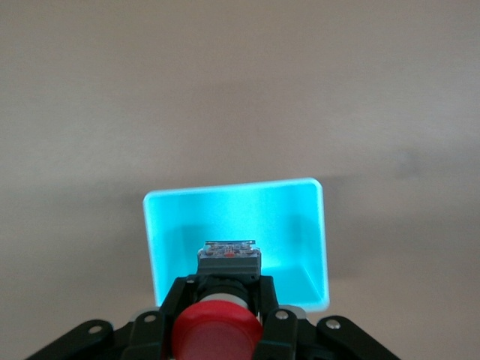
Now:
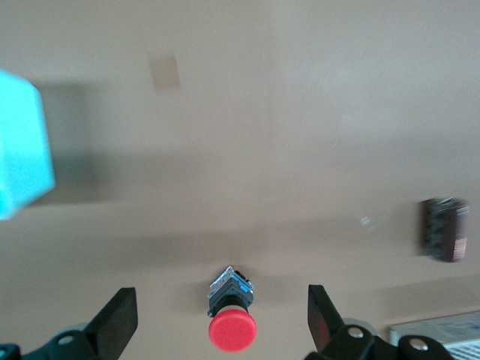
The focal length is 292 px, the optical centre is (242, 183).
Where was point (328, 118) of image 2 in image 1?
out of view
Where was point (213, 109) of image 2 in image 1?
[450, 199]
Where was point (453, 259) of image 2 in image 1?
out of view
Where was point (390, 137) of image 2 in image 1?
out of view
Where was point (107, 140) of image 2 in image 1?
[356, 230]
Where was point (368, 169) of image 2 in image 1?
out of view
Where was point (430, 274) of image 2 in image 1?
out of view
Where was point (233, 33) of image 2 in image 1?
[469, 135]
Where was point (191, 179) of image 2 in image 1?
[428, 261]
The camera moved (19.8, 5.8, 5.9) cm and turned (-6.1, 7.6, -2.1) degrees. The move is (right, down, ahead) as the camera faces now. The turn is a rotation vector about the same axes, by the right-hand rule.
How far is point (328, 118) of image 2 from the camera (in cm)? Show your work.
Same point in image 1: out of view, so can't triangulate
Estimated depth ≈ 27.2 cm
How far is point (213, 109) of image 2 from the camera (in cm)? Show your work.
Same point in image 1: (450, 199)
Lens distortion: small
Without the rotation = (450, 199) rotated by (6.1, -7.6, 2.1) degrees = (396, 174)
Parallax in x = 396 - 213 = 183 px
Pixels from centre = 396 - 242 = 154 px
Depth = (focal length * move right - pixels from centre * move ahead) / parallax = (292 * 19.8 - 154 * 5.9) / 183 = (5781.6 - 908.6) / 183 = 4873 / 183 = 26.6 cm
